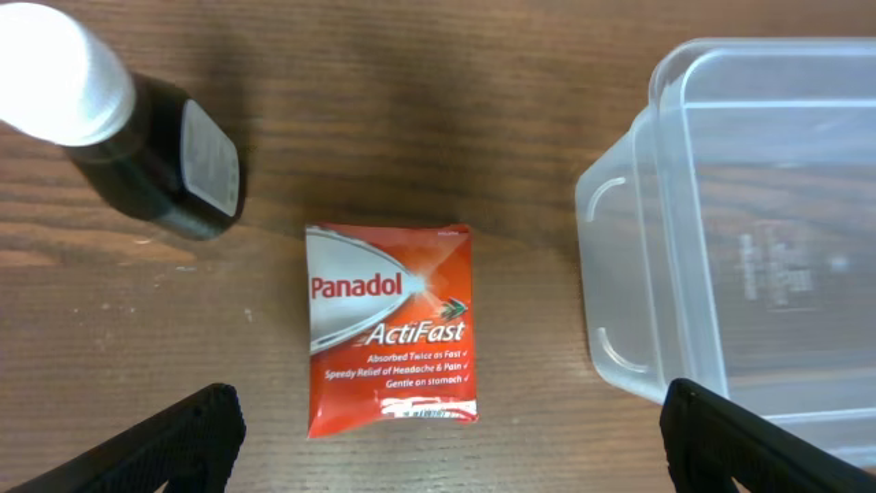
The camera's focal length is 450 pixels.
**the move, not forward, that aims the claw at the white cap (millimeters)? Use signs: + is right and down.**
(-90, -63)

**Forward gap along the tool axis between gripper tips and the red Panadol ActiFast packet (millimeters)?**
75

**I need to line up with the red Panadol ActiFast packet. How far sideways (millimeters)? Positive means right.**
-18

